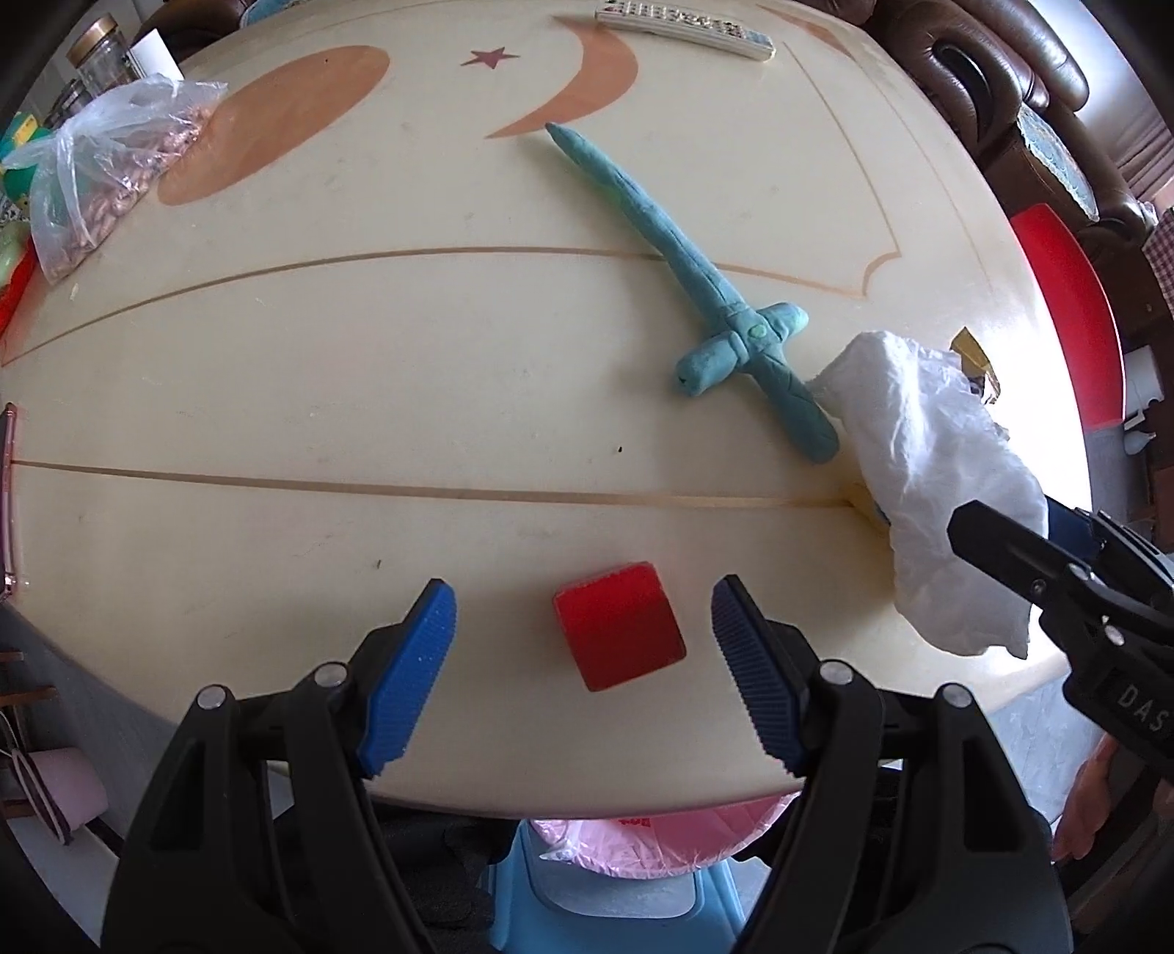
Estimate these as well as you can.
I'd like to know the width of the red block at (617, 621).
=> 2.8 centimeters
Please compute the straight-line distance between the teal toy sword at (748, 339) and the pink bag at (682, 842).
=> 43.5 centimeters
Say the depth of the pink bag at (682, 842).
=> 31.6 centimeters
